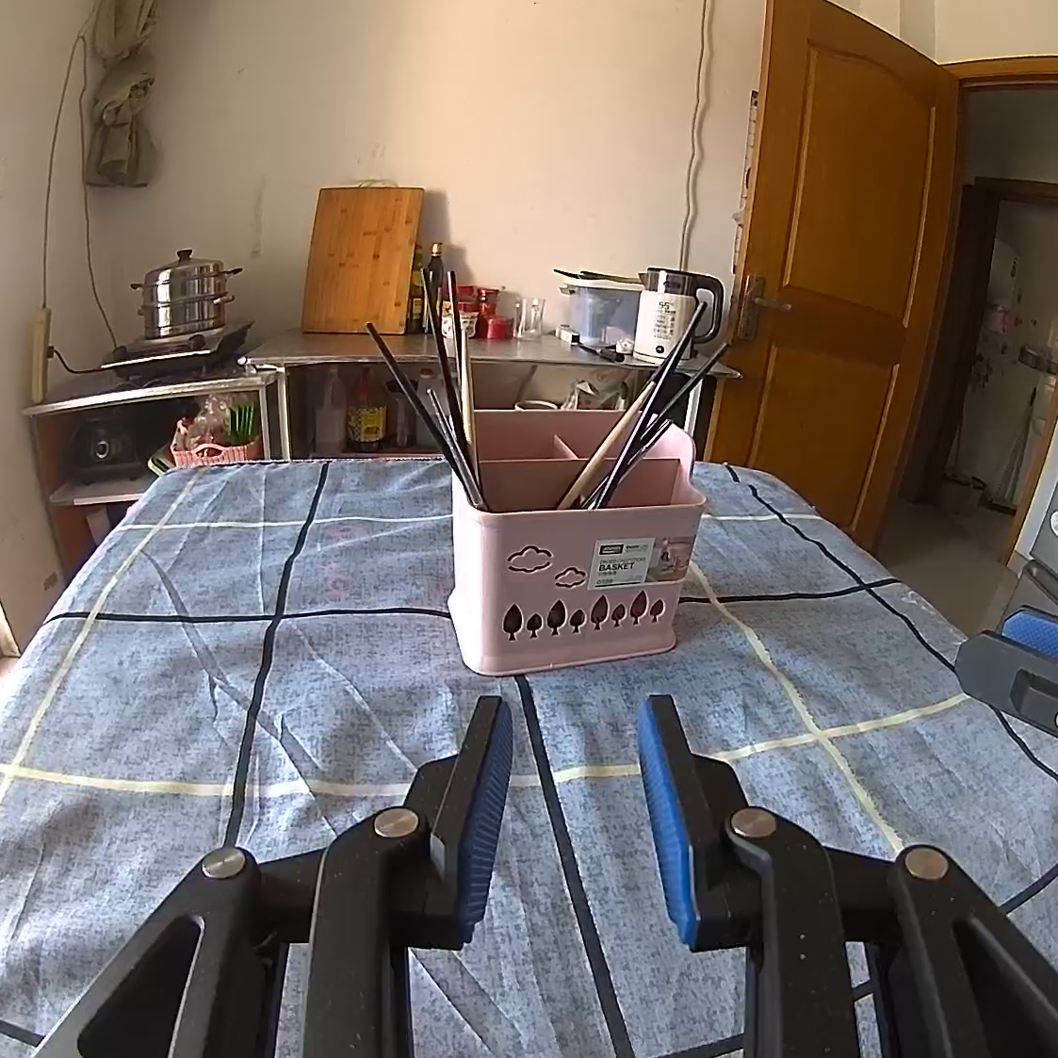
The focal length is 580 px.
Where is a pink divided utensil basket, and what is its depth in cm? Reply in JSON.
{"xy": [552, 589], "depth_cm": 34.6}
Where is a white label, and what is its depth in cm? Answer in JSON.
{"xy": [621, 563], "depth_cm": 35.3}
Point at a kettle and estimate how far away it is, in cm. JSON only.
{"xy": [668, 304], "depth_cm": 128.5}
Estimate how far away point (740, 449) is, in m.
1.648
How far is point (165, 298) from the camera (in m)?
1.042
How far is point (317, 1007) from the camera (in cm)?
4.4
